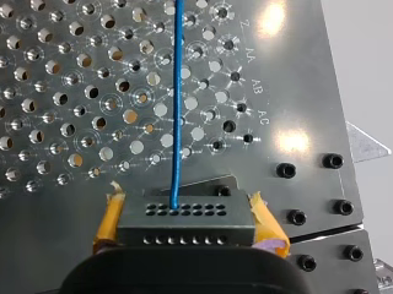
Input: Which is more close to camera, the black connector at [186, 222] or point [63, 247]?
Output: black connector at [186, 222]
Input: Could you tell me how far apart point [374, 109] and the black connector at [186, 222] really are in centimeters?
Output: 19.7
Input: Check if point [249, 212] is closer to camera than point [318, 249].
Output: yes
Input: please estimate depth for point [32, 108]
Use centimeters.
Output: 23.3
